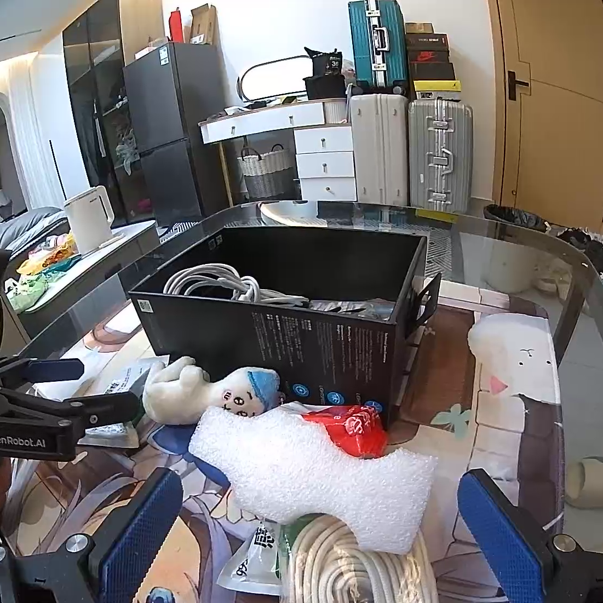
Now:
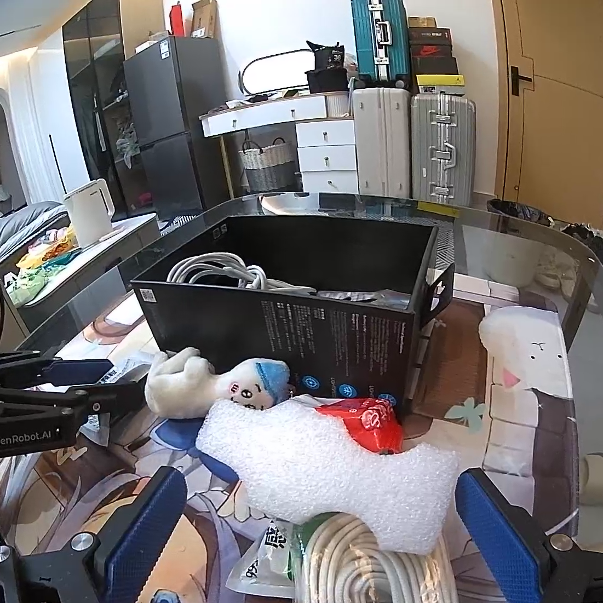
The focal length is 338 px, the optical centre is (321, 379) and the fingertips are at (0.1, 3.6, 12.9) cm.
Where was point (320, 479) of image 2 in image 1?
[302, 481]
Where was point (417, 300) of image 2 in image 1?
[400, 310]
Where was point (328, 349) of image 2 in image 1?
[316, 358]
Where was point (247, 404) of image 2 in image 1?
[239, 411]
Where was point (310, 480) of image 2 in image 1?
[293, 483]
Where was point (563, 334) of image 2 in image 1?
[552, 340]
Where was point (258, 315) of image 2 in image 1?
[249, 326]
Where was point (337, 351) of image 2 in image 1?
[324, 360]
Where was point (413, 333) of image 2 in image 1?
[396, 343]
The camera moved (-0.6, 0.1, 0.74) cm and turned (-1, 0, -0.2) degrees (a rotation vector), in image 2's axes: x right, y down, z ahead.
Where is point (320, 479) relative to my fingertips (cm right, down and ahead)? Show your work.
Match in image 1: (302, 481)
Lens distortion: small
Without the rotation = (302, 481) rotated by (1, 0, 0.2) degrees = (302, 475)
Parallax in x = 302 − 320 = -18 px
Pixels from centre = 302 − 321 = -19 px
Depth = (focal length × move right − pixels from centre × move ahead) / parallax = (338 × (-0.6) − (-19) × 0.74) / (-18) = (-202.8 − (-14.06)) / (-18) = -188.74 / (-18) = 10.5 cm
Right of the camera = (x − centre x) × depth / focal length = (320 − 321) × 10.5 / 338 = 0.0 cm
Down from the camera = (y − centre y) × depth / focal length = (479 − 379) × 10.5 / 338 = 3.1 cm
From the fingertips = (right, down, depth) − fingertips = (0.0, 3.1, 10.5) − (0.1, 3.6, 12.9) = (-0.1, -0.5, -2.4) cm
Between the fingers? maybe
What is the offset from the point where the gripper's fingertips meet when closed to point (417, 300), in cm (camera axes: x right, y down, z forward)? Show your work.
Match in image 1: (400, 310)
Lens distortion: too large to triangulate
Estimated depth ≈ 14.2 cm
Right of the camera ≈ 4.2 cm
Down from the camera ≈ -3.5 cm
From the fingertips = (right, down, depth) − fingertips = (4.2, -3.5, 14.2) − (0.1, 3.6, 12.9) = (4.1, -7.1, 1.3) cm
Between the fingers? no
